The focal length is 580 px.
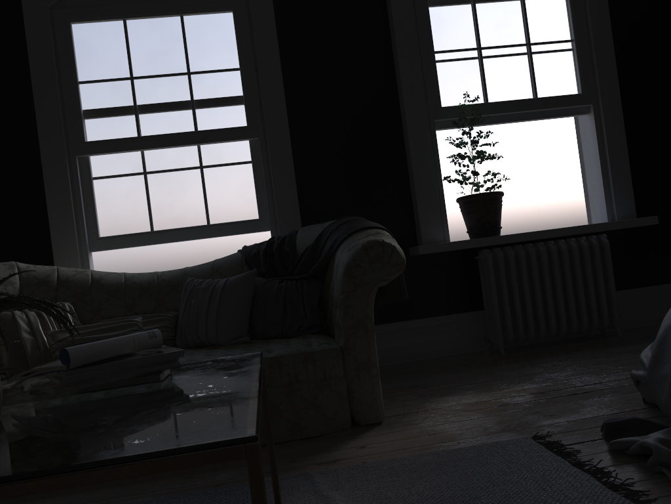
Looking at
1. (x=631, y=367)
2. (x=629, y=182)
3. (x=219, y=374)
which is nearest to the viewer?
(x=219, y=374)

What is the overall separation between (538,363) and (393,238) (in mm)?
1540

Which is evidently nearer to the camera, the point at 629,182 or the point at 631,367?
the point at 631,367

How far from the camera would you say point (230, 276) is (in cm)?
386

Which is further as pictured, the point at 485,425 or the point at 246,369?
the point at 485,425

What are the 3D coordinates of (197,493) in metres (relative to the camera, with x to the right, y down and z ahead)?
(-0.55, 0.91, 2.30)

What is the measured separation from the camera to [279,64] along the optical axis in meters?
4.50

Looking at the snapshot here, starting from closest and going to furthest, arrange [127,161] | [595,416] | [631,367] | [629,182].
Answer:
[595,416] < [631,367] < [127,161] < [629,182]

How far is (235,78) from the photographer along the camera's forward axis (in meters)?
4.51

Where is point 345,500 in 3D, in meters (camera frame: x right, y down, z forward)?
(0.04, 0.83, 2.04)

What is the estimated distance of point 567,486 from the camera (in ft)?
6.31

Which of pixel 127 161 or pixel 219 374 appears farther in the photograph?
pixel 127 161

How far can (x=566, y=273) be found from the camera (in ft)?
14.7

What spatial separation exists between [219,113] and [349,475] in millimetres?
3121

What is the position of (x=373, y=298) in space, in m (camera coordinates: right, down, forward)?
(0.20, 0.18, 3.00)

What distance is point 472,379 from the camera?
3738mm

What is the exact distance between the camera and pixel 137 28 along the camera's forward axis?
14.6 ft

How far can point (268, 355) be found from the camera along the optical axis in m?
2.96

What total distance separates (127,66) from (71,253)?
4.84ft

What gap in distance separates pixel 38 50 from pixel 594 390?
4389mm

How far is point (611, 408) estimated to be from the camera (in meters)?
2.74

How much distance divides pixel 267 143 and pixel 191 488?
9.28 ft

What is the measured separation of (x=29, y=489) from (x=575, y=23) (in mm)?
5200
